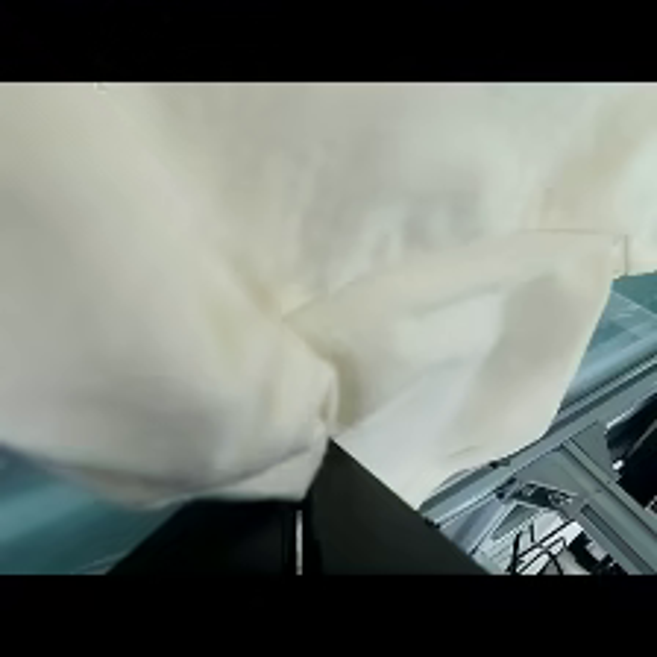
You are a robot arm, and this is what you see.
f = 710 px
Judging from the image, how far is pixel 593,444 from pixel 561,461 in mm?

19

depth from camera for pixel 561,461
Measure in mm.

381

